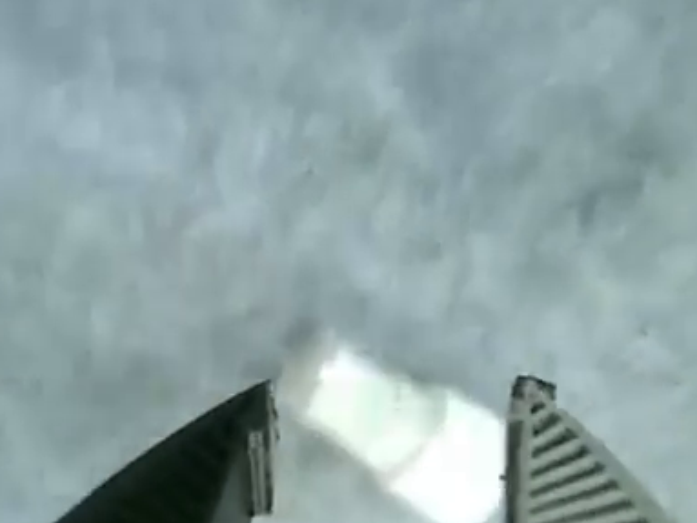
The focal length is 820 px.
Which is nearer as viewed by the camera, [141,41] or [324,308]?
[141,41]

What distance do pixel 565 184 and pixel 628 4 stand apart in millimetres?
28

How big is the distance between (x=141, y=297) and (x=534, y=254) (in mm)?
70

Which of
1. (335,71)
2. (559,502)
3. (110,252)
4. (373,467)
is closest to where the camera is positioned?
(559,502)

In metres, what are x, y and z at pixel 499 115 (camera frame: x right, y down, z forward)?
(0.022, -0.021, 0.124)

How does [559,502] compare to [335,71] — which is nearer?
[559,502]

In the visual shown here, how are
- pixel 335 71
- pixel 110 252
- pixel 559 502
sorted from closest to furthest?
pixel 559 502
pixel 335 71
pixel 110 252

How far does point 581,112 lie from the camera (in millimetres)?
123

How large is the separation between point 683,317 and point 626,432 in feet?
0.09

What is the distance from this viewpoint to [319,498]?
0.18 meters

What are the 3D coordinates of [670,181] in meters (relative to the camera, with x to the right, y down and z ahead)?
(0.049, -0.012, 0.129)

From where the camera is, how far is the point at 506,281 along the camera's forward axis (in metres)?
0.14

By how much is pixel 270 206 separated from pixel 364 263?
0.02m

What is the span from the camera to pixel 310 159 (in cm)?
13.0

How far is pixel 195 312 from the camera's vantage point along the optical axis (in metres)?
0.15

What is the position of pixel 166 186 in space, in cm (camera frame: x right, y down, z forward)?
(-3.0, -1.2, 13.5)

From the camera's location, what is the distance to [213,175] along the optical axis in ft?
0.44

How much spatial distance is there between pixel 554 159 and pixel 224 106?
0.05 meters

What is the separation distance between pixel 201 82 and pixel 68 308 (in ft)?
0.18

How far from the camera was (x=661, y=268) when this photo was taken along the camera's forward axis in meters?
0.14

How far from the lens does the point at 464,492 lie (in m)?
0.17

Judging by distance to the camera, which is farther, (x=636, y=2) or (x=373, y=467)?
(x=373, y=467)

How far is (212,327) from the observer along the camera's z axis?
152 mm
